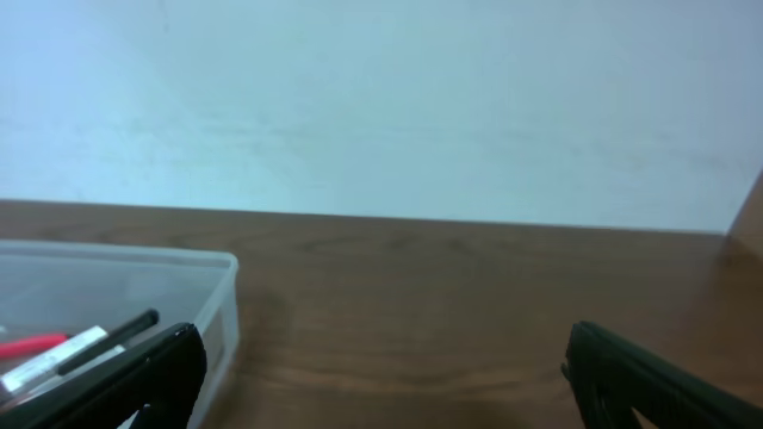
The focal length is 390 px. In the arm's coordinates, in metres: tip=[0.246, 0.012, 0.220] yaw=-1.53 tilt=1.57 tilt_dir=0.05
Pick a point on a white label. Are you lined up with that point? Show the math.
White label: pixel (22, 375)
Spot straight below the gripper: below the picture
Offset right in the picture ≈ -0.305 m
Offset up in the picture ≈ 0.164 m
Picture right, in the arm's axes = (cos(yaw), sin(yaw)) = (cos(-1.53), sin(-1.53)) = (0.041, -0.999)
Picture up, in the arm's axes = (-sin(yaw), cos(yaw)) = (0.999, 0.041)
Move = offset right × picture right + offset up × picture up = -0.305 × (0.041, -0.999) + 0.164 × (0.999, 0.041) = (0.151, 0.311) m
Goal = tip + move = (0.246, 0.012) + (0.151, 0.311) = (0.397, 0.323) m
Length of the move = √(0.151² + 0.311²) = 0.346 m
Lined up (within 0.02 m)? 0.346 ≥ 0.02, so no
